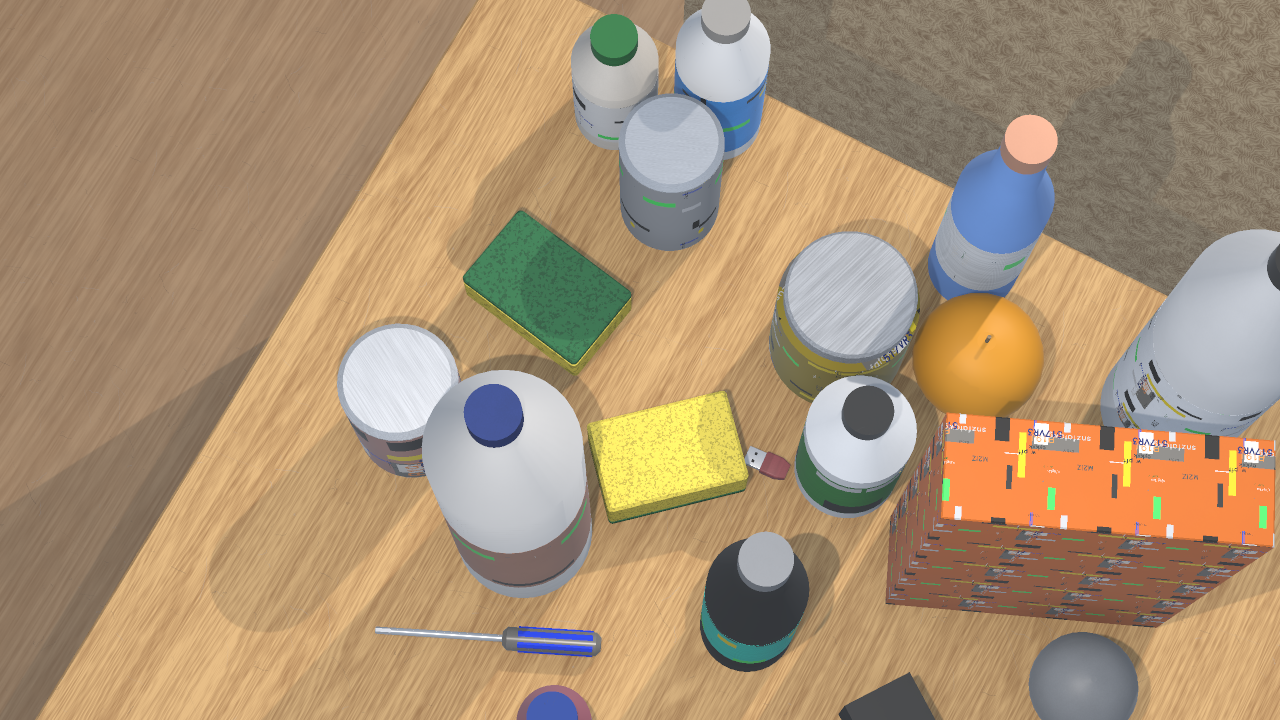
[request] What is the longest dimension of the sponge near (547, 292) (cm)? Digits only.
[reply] 10
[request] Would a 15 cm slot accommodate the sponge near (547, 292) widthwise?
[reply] Yes
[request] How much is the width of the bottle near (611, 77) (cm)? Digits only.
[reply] 5
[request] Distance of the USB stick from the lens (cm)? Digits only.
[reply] 143
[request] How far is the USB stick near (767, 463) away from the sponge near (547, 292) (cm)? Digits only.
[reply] 18
